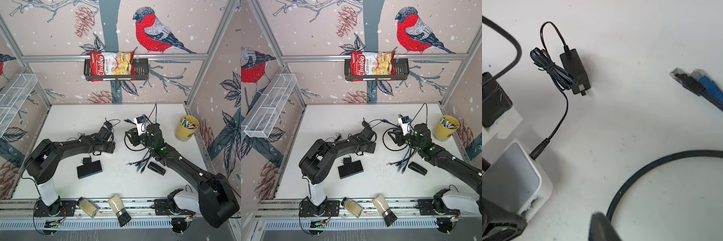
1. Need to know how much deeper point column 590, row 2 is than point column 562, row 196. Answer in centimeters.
16.6 cm
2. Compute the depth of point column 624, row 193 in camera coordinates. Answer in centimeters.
29.8 cm
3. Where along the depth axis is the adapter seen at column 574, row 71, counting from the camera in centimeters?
34.8 cm
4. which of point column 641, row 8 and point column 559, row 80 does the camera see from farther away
point column 641, row 8
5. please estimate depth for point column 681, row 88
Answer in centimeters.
35.7 cm
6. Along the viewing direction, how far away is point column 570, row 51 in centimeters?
37.2 cm
